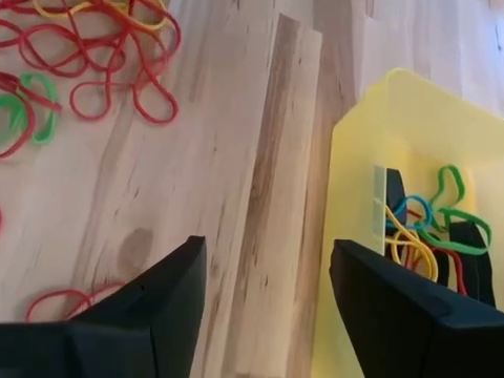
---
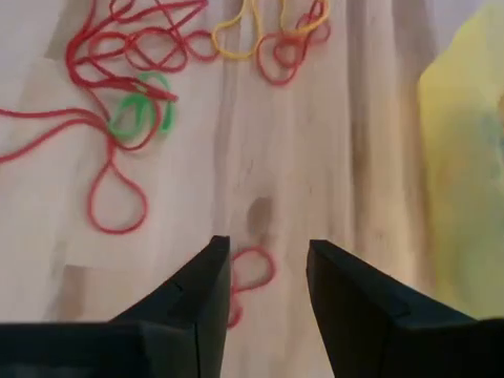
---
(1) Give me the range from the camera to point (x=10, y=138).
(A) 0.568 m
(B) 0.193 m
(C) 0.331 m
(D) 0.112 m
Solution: (B)
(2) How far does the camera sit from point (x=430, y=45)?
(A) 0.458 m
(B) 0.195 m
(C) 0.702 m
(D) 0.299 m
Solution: (D)
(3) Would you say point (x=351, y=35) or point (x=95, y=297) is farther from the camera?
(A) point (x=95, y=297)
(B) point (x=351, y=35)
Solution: (B)
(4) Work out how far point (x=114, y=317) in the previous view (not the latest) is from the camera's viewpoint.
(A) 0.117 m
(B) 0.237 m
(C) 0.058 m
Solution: (C)
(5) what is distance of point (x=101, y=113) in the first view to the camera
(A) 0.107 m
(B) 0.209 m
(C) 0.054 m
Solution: (B)
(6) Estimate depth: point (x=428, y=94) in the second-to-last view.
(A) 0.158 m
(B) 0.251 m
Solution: (B)
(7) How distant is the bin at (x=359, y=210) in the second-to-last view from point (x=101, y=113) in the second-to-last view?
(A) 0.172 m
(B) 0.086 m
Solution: (A)
